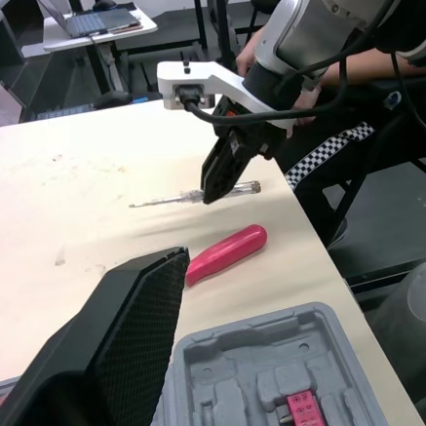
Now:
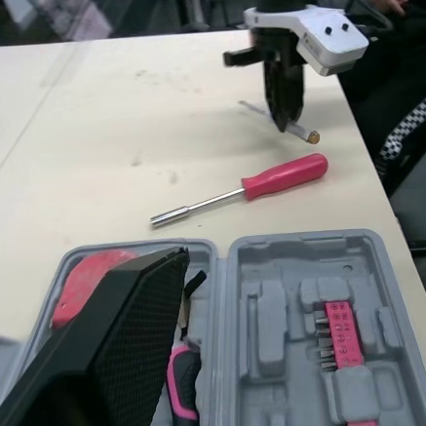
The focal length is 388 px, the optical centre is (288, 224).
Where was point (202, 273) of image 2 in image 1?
hidden
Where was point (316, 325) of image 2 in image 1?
[280, 425]
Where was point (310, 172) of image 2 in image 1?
[249, 245]
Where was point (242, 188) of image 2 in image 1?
hidden
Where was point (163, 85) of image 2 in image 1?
[82, 168]
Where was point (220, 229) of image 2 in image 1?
hidden
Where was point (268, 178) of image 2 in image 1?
[207, 259]
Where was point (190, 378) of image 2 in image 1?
out of view
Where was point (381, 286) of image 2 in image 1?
[341, 363]
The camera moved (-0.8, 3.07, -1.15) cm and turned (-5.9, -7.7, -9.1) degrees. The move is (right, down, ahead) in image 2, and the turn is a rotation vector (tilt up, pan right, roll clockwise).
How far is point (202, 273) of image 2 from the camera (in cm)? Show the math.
In image 1: hidden, so can't triangulate
Depth: about 27.0 cm
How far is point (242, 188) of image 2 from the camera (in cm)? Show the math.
In image 1: hidden, so can't triangulate
Depth: about 36.2 cm
